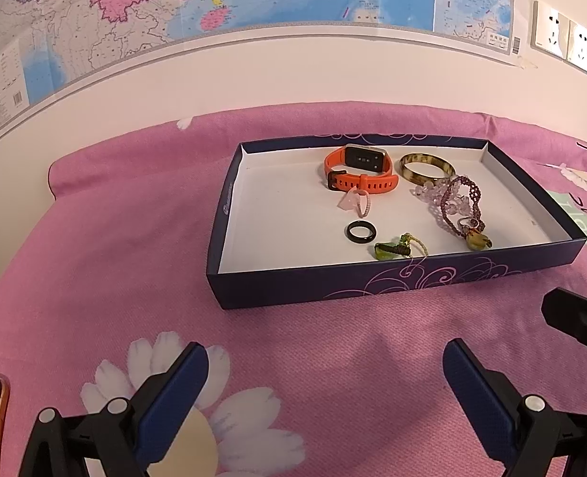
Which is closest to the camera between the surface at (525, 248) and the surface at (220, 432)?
The surface at (220, 432)
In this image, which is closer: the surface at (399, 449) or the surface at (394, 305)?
The surface at (399, 449)
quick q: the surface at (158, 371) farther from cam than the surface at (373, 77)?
No
